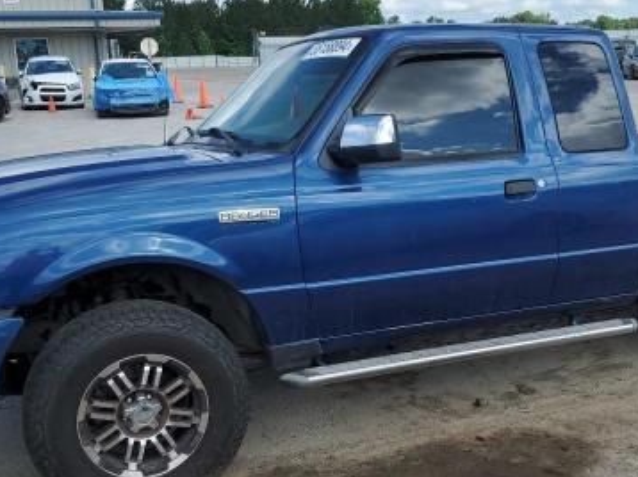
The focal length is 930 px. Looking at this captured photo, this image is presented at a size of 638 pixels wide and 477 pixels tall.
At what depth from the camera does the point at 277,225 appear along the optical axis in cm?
384

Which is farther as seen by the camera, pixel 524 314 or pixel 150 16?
pixel 150 16

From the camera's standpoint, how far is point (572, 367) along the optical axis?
5182mm

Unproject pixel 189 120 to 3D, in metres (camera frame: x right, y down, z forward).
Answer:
(-2.69, -2.48, 20.01)

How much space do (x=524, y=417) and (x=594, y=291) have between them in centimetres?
72

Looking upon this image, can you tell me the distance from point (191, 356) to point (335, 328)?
2.23 ft

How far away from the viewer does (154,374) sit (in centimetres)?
369

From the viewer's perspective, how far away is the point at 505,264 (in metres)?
4.24

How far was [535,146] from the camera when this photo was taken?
14.2 feet

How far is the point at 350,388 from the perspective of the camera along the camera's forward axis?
5.07 metres

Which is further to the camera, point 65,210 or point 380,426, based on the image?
point 380,426

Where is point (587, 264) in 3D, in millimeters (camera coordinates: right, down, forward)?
(1299, 124, 4440)

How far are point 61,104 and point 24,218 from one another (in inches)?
997

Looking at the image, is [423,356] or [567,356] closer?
[423,356]

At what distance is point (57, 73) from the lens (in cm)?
2797

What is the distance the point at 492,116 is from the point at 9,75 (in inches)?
1500

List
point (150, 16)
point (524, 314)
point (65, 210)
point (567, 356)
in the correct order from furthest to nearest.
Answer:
1. point (150, 16)
2. point (567, 356)
3. point (524, 314)
4. point (65, 210)

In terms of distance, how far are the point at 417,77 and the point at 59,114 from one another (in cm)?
2312

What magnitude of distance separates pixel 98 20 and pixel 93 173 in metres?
37.9

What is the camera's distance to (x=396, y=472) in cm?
397

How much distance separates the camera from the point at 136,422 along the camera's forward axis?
145 inches

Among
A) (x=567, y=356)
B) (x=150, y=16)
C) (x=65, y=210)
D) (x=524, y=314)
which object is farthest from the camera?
(x=150, y=16)

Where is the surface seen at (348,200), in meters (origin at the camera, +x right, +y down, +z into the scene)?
(0.13, -0.16, 3.94)
